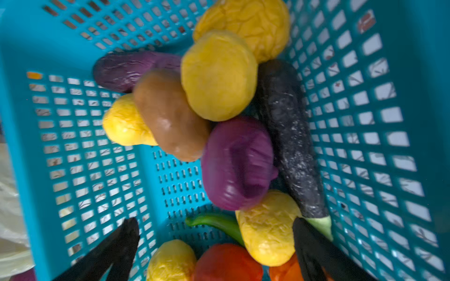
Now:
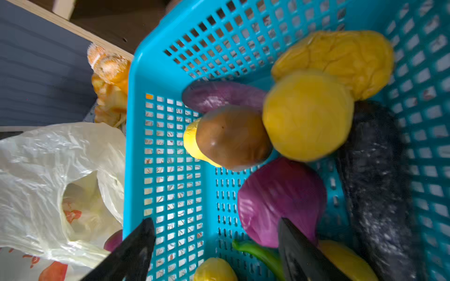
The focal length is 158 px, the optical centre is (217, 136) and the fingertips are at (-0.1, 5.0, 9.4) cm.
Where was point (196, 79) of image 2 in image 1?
[107, 51]
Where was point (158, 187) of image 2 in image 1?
[78, 191]
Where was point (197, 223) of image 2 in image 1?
[142, 216]
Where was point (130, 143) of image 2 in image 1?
[15, 143]
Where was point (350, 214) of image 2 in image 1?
[275, 158]
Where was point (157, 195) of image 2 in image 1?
[80, 200]
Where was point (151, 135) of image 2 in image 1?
[52, 127]
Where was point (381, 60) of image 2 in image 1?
[281, 19]
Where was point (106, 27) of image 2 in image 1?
out of view
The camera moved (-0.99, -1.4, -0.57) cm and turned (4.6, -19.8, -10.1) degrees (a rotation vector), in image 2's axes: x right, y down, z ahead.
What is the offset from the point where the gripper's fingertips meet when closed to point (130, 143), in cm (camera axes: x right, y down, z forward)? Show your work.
Match in image 1: (15, 143)
Lens distortion: small
Without the rotation = (15, 143) rotated by (-4.6, 19.8, 10.1) degrees = (118, 130)
Parallax in y = 130 - 143 = -13 px
Pixels from centre = 130 - 136 = -6 px
Depth = (focal length × move down - pixels from centre × move ahead) / parallax = (158 × (-1.4) - (-6) × (-0.57)) / (-13) = (-221.2 - 3.42) / (-13) = -224.62 / (-13) = 17.3 cm
Right of the camera = (x - centre x) × depth / focal length = (130 - 217) × 17.3 / 158 = -9.5 cm
Down from the camera = (y - centre y) × depth / focal length = (143 - 136) × 17.3 / 158 = 0.8 cm
Offset = (right, down, depth) - fingertips = (-9.5, 0.8, 17.3) - (-0.1, 5.0, 9.4) = (-9.4, -4.2, 7.9) cm
Between the fingers? no
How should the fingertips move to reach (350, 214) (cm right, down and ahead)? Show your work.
Match in image 1: (275, 158)
Lens distortion: small, but non-square pixels can throw off triangulation
Depth ≈ 12.0 cm
Right of the camera ≈ 10.2 cm
Down from the camera ≈ 5.5 cm
Offset = (right, down, depth) - fingertips = (10.2, 5.5, 12.0) - (-0.1, 5.0, 9.4) = (10.3, 0.5, 2.6) cm
Between the fingers? no
